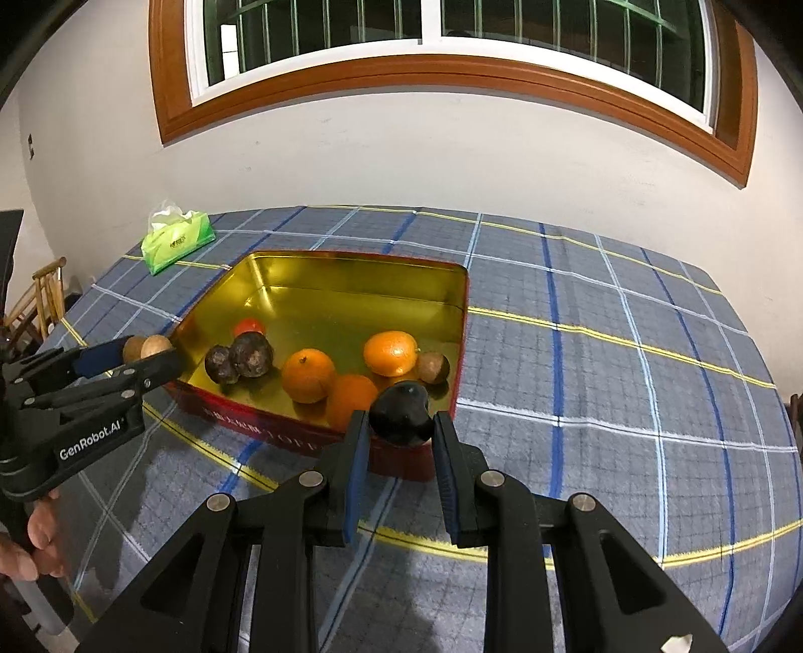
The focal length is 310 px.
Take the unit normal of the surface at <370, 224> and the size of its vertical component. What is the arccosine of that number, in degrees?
0
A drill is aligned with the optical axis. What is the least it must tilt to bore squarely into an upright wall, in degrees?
43
